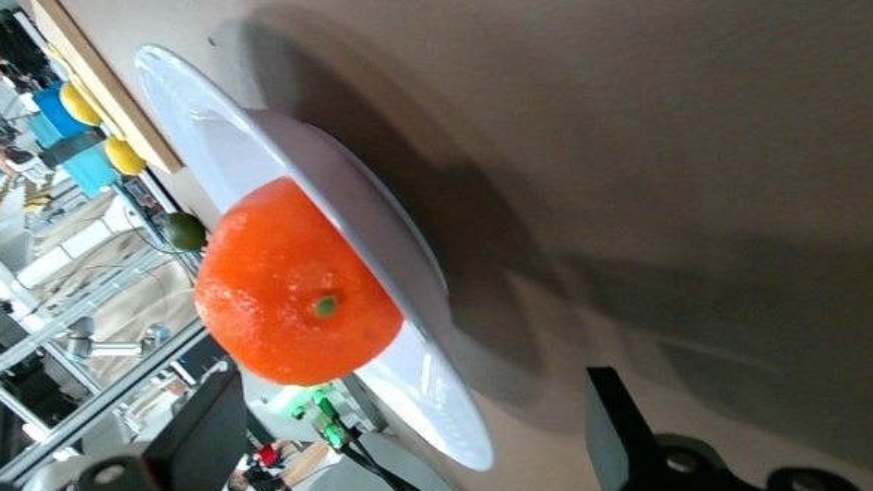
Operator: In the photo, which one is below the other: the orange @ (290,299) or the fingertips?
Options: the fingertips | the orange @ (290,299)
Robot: the fingertips
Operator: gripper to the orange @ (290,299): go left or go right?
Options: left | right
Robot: left
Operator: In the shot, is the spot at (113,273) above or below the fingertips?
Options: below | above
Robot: above
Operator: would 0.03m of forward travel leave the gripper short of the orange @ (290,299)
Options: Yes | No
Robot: No
